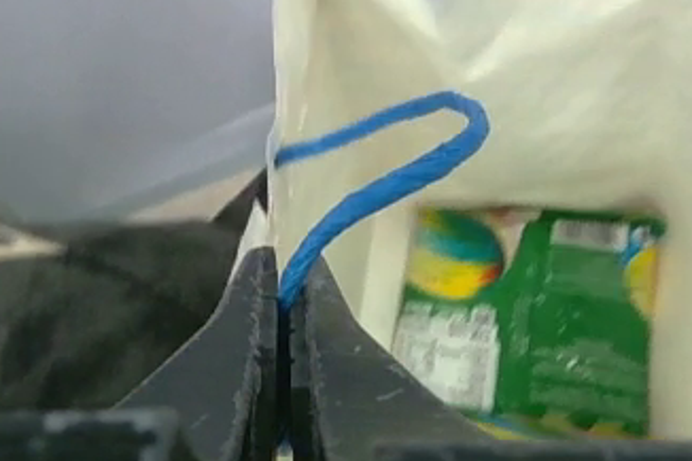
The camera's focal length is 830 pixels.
tcp to the green packet along the approach axis, how far
142 millimetres
Must the jaws be moved left so they line up with the green packet?
no
